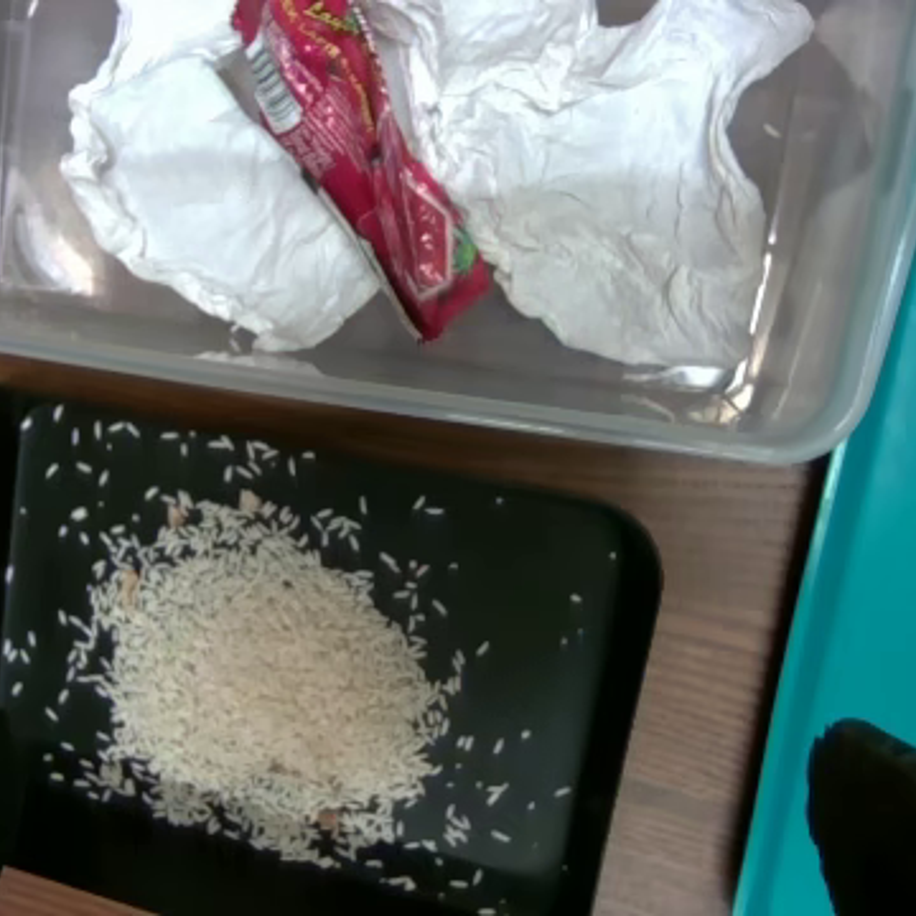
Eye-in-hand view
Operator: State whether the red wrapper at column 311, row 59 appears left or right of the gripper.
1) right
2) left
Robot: 2)
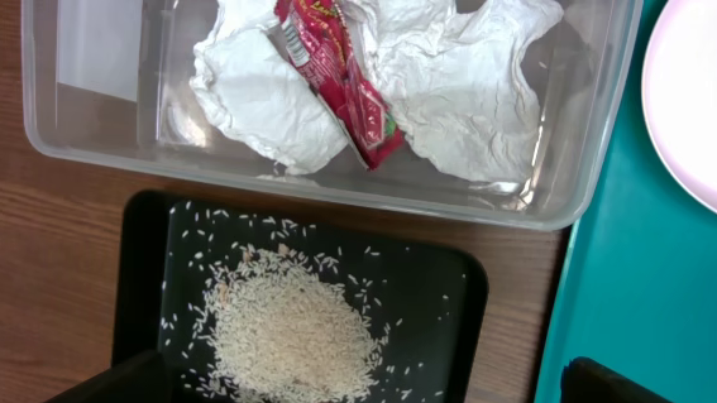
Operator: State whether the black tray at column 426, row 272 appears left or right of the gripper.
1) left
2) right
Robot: 2)
